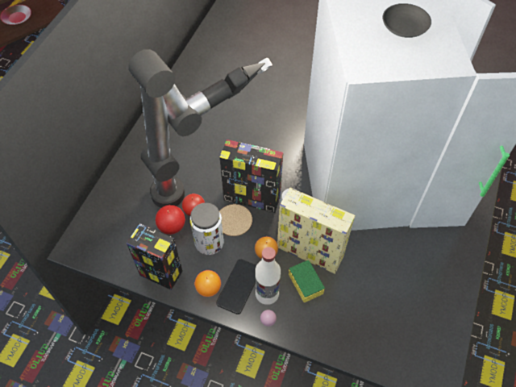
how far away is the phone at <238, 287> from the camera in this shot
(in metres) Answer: 1.46 m
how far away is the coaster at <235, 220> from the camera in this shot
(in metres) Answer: 1.57 m
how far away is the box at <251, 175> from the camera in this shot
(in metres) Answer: 1.46 m
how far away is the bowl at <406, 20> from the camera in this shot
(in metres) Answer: 1.16 m
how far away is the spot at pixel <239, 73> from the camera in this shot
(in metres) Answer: 1.38 m
